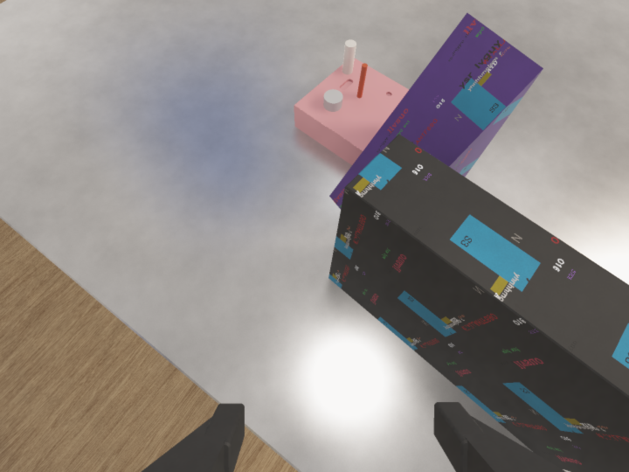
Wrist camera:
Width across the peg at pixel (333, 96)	2.3 centimeters
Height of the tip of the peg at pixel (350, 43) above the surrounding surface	3.9 centimeters
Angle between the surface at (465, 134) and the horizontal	52°
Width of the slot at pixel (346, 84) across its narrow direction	0.9 centimeters
